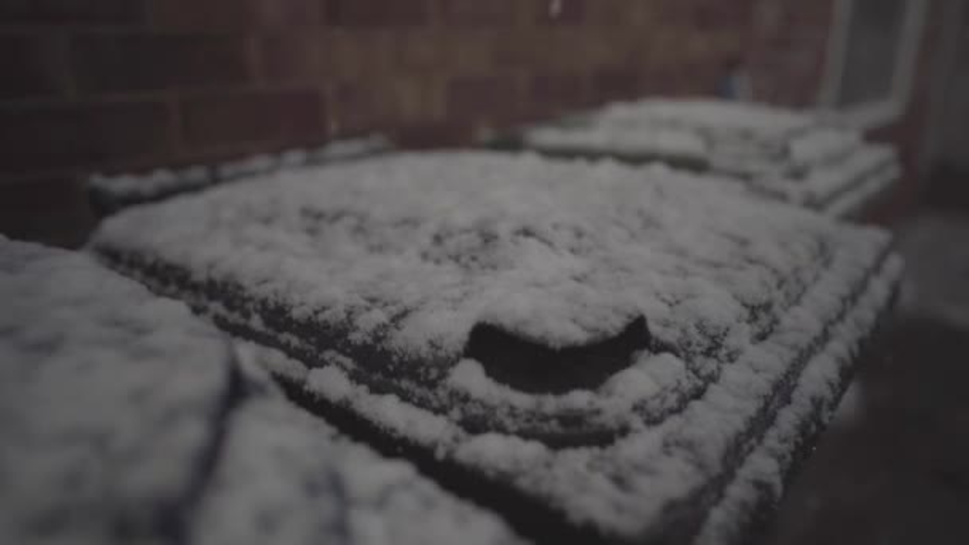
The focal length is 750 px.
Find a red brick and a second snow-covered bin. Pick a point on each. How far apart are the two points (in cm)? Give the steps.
Red brick: pixel (156, 61), depth ≈ 92.5 cm
Second snow-covered bin: pixel (729, 147), depth ≈ 104.5 cm
Difference across the image ≈ 74.6 cm
Depth difference = 104.5 - 92.5 = 12.0 cm
Straight-line distance = √(difference across the image² + depth difference²) = √(74.6² + 12.0²) = 75.6 cm
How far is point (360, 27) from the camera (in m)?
1.13
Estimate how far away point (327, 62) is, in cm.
110.5
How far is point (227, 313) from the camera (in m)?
0.65
